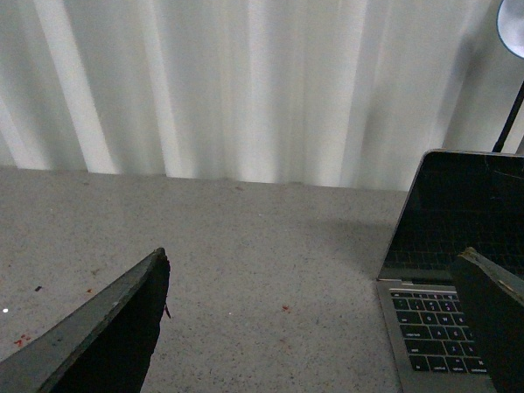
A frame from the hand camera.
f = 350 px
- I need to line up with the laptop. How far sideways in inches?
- right: 8.5 in
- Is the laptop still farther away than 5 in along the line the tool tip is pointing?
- yes
